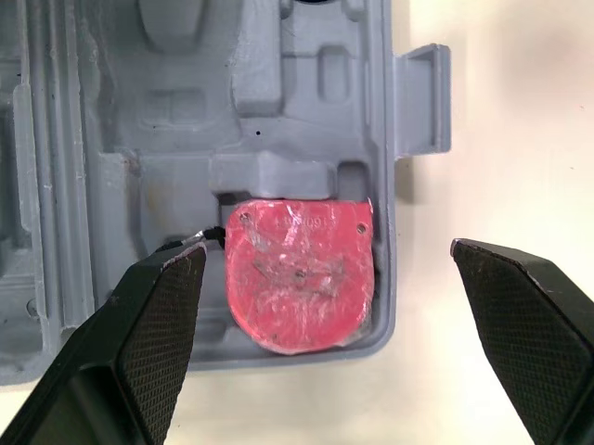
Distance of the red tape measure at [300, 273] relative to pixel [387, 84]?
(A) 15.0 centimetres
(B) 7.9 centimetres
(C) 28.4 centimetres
(B)
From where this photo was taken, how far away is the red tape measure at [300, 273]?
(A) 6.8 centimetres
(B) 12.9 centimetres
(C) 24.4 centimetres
(B)
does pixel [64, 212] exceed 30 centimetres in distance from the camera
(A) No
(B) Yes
(A)
